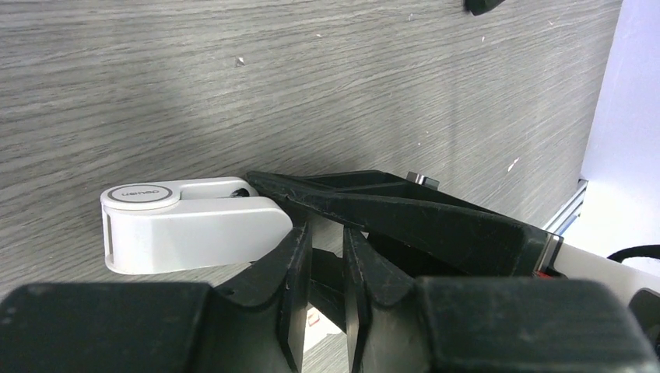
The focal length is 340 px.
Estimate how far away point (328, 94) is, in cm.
18.2
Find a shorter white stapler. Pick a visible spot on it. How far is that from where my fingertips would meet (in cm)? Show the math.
Where the fingertips would meet: at (322, 229), depth ≈ 14.9 cm
Shorter white stapler: at (182, 225), depth ≈ 11.9 cm
Forward = object depth - fingertip depth = 11.9 - 14.9 = -3.0 cm
Right of the fingertips ≈ -4.9 cm
Down from the fingertips ≈ -0.5 cm
Distance = sqrt(forward^2 + right^2 + down^2) = sqrt((-3.0)^2 + (-4.9)^2 + (-0.5)^2) = 5.8 cm
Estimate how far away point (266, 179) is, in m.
0.157
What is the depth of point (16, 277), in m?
0.116
